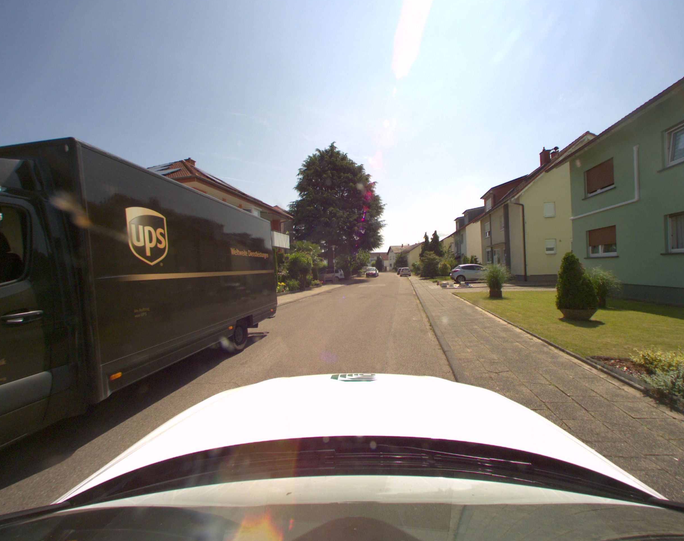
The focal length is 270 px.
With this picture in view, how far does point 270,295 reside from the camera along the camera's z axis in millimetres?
6761

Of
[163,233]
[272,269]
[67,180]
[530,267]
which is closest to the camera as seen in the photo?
[67,180]

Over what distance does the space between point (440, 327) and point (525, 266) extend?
17.4 meters

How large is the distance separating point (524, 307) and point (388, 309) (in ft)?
14.2

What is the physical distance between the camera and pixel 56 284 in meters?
2.41

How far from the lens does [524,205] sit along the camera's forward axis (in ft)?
65.1

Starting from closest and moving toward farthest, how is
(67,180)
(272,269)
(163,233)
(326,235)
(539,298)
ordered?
(67,180) < (163,233) < (272,269) < (539,298) < (326,235)

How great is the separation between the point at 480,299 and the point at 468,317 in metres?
4.05

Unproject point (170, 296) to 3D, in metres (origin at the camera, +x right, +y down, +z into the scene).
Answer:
(-2.20, 0.33, 3.58)

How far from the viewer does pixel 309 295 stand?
1792 centimetres

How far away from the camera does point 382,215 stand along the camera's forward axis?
116 ft

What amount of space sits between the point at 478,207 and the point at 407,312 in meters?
33.2

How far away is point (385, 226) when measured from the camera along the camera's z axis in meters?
38.4

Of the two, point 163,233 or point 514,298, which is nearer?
point 163,233

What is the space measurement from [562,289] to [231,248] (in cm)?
785

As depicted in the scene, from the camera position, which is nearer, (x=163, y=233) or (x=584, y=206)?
(x=163, y=233)

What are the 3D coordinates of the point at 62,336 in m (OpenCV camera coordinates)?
(-2.41, 0.56, 2.43)

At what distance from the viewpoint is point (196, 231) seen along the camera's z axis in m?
4.21

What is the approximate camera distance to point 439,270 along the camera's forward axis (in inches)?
1094

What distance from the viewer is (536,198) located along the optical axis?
19757 millimetres

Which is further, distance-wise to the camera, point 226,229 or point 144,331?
point 226,229

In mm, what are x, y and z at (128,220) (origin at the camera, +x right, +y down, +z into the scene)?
(-2308, -536, 3036)

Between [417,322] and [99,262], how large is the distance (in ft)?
22.4
